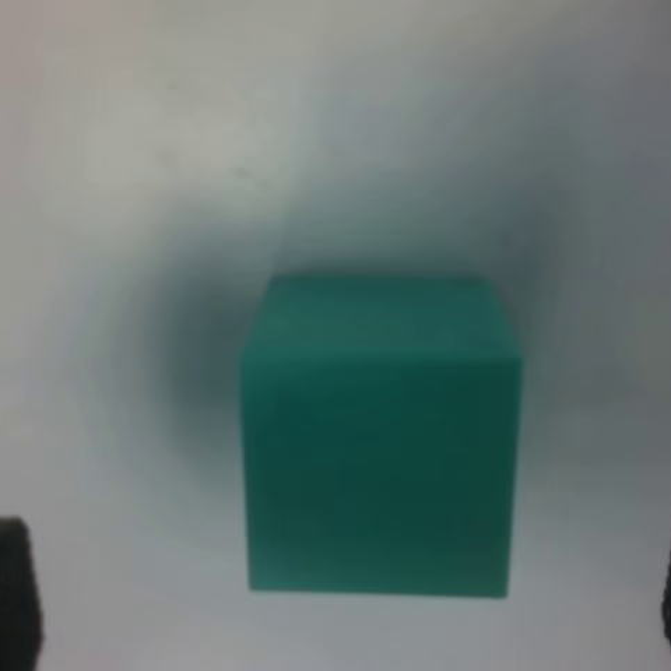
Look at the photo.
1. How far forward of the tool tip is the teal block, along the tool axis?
approx. 0.3 inches
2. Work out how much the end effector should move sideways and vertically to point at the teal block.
right by 0.2 inches, then up by 0.9 inches
